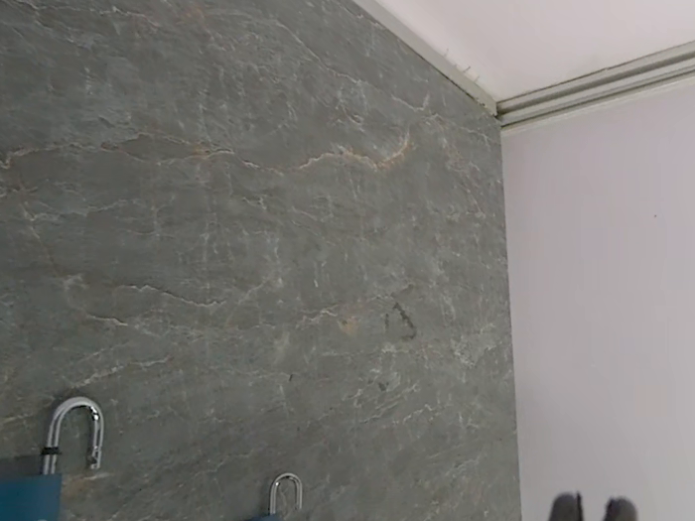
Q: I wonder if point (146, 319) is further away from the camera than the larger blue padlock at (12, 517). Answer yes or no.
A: yes
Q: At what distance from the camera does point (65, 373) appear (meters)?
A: 0.430 metres.
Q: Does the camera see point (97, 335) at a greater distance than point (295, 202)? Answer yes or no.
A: no
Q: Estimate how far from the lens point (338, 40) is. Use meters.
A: 0.655 metres from the camera.
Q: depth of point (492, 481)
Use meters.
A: It's about 0.751 metres away.
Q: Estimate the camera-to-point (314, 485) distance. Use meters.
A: It's roughly 0.551 metres from the lens.
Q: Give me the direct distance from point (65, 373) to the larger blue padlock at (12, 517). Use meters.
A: Approximately 0.071 metres.
